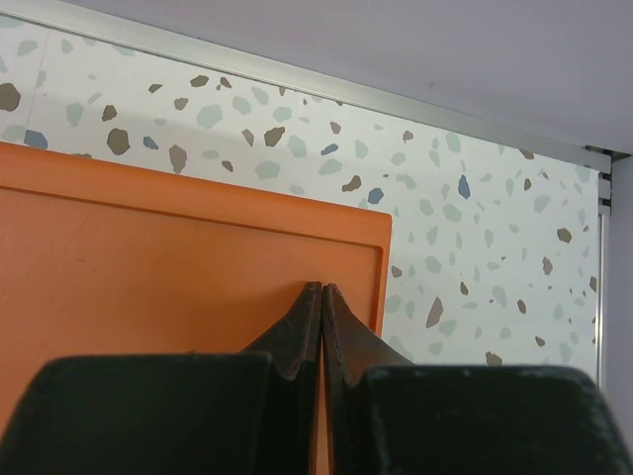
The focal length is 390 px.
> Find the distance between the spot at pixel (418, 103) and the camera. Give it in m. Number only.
0.352
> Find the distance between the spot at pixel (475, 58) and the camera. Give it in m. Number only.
0.301
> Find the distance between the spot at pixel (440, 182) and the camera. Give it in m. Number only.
0.347
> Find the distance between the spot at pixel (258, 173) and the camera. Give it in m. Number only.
0.298
